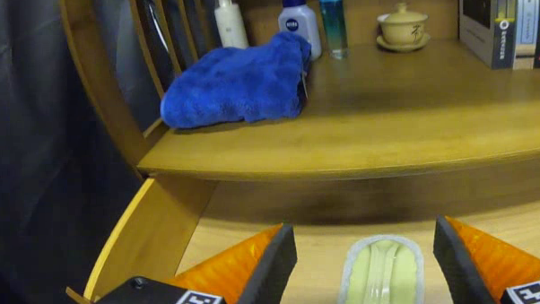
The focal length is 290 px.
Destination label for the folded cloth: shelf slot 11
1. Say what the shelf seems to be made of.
Wood.
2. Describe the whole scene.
A two-level wooden shelf holds a folded cloth, several bottles, a small lidded bowl and some books on its upper level. Below, a pale green item with a light grey border lies between the two orange and black fingers of a gripper. A dark hanging sheet or curtain fills the left side.
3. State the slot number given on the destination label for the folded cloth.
Slot 11.
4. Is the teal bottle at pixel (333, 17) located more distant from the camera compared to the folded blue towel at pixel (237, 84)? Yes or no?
Yes.
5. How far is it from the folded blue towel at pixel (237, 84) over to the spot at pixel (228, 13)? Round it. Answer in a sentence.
That's roughly 22 centimetres.
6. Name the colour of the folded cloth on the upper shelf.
The folded cloth is blue.
